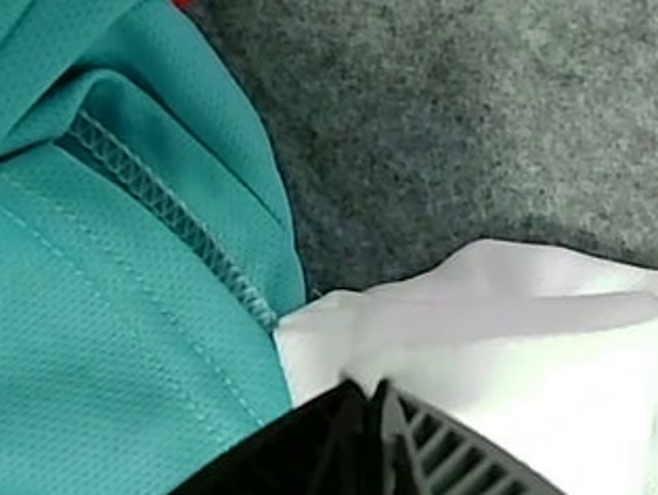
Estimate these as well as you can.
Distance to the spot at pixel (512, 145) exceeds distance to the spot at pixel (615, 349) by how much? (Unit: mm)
Roughly 36 mm
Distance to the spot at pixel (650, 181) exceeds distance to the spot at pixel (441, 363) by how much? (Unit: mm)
Roughly 53 mm
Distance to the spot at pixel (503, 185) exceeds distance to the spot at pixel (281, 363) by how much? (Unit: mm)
Roughly 35 mm
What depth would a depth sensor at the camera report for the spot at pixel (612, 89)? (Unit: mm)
Roughly 201 mm
